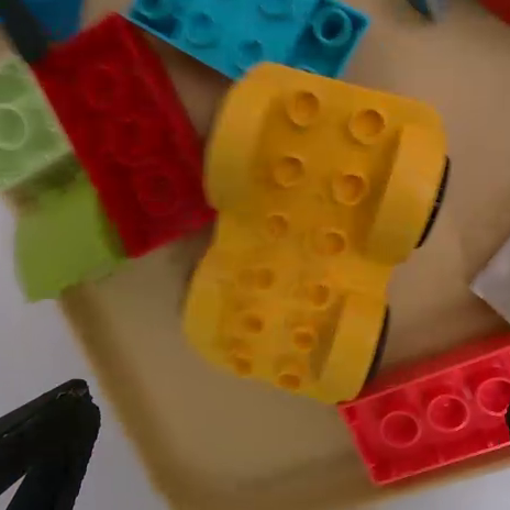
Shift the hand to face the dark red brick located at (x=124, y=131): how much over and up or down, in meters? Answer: 0.05 m left, then 0.05 m up
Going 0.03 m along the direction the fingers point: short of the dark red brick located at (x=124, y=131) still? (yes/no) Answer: Yes
